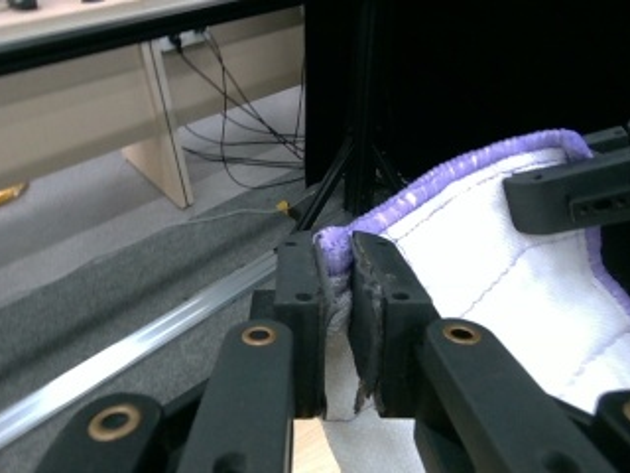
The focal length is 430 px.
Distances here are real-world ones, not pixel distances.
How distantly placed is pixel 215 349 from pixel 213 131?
123.9 centimetres

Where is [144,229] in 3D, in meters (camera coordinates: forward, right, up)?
(1.564, -0.633, 0.026)

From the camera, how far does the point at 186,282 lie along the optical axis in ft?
4.491

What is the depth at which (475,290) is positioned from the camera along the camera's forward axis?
143 millimetres

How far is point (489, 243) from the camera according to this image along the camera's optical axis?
15.2 centimetres

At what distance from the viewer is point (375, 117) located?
1359 mm

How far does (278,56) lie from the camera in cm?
157.8

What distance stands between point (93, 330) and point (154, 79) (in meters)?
0.786

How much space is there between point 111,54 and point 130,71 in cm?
7.6

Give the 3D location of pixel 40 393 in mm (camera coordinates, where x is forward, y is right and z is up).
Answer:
(1045, -694, -395)

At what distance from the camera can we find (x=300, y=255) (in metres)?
0.106

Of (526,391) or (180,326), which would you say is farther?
(180,326)

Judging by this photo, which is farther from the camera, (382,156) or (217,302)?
(382,156)

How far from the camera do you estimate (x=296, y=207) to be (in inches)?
63.22

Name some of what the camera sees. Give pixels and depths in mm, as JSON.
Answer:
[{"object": "purple hem", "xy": [335, 241], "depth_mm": 127}]

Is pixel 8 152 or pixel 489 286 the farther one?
pixel 8 152

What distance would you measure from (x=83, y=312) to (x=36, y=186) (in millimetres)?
848

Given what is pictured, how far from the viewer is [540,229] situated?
15.0cm
